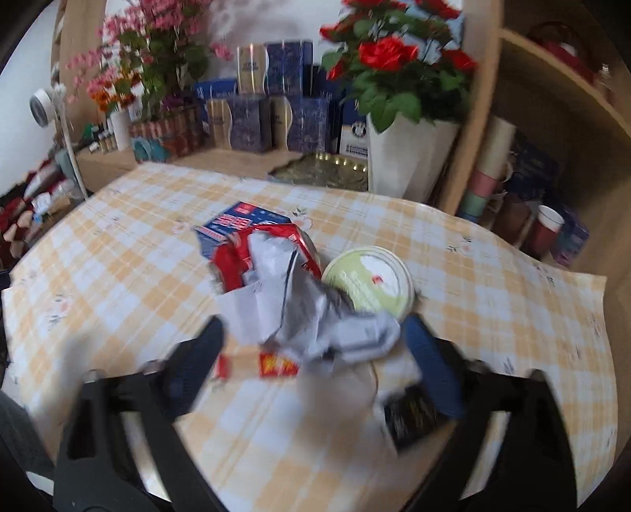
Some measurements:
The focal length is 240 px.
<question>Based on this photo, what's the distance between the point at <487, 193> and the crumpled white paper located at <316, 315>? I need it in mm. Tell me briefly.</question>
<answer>The distance is about 388 mm.</answer>
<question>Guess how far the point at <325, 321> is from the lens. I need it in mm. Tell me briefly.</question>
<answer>About 174 mm.</answer>
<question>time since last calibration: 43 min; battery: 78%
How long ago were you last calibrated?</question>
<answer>I was last calibrated 43 minutes ago.</answer>
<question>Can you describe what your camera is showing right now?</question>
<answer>My gripper's two fingers are reaching over a table with a checked cloth, where crumpled paper lies among a red can, a round green-topped container and small packages, with flowers and boxes behind.</answer>
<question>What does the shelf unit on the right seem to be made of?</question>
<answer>Light-coloured wood</answer>
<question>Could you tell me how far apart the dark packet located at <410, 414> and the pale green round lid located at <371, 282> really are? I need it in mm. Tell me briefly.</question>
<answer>Best guess: 119 mm.</answer>
